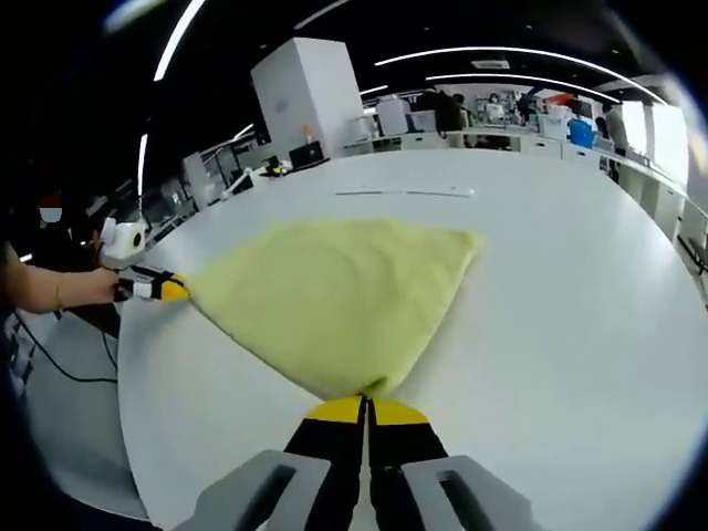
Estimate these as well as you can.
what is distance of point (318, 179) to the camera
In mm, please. Somewhere near 709 mm.
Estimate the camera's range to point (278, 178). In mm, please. 1080 mm.
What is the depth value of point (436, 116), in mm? Approximately 1689 mm.
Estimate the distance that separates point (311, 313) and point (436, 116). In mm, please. approx 2316 mm
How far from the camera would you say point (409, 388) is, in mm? Point (409, 388) sits about 126 mm away.
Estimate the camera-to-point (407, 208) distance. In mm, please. Approximately 342 mm.
